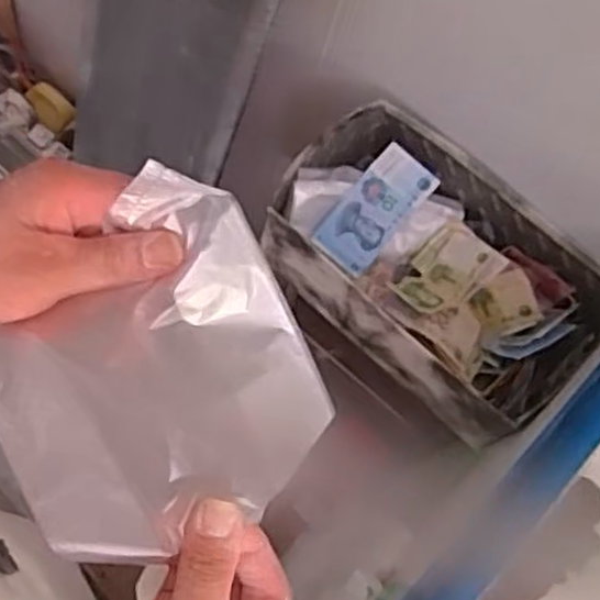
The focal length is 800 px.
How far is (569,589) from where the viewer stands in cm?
61.5

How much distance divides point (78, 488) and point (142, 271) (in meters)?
0.108

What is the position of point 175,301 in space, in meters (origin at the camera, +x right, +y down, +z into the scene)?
(-0.059, 0.001, 0.368)

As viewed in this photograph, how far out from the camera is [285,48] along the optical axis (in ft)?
3.354

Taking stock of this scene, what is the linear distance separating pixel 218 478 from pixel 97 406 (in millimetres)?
67

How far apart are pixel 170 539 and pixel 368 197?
25.18 inches

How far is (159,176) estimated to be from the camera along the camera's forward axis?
355 mm

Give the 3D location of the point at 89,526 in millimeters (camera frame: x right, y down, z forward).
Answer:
(-100, 108, 362)

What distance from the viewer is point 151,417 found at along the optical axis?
0.361 m

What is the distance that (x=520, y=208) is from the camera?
3.037ft

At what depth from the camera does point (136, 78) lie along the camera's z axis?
1.169 meters

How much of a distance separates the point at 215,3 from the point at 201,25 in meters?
0.046

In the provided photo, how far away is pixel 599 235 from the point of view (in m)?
0.895

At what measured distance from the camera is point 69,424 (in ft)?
1.204

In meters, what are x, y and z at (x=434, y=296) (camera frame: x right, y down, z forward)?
(0.142, -0.001, 0.921)

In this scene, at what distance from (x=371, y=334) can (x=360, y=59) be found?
1.061 feet

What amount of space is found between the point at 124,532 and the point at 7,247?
143mm

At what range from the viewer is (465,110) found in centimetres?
94.2
